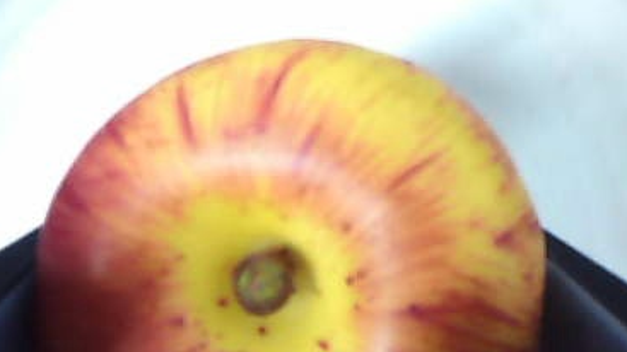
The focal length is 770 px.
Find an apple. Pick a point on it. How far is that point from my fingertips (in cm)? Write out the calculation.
Where the fingertips would meet: pixel (305, 226), depth ≈ 13.4 cm
Apple: pixel (294, 238), depth ≈ 9.2 cm
Ahead = object depth − fingertip depth = 9.2 − 13.4 = -4.2 cm
Right of the fingertips ≈ -0.1 cm
Down from the fingertips ≈ -0.7 cm
Distance = √(ahead² + right² + down²) = √((-4.2)² + (-0.1)² + (-0.7)²) = 4.3 cm
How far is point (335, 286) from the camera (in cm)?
9.1
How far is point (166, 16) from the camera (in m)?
0.193
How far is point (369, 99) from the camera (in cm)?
9.7
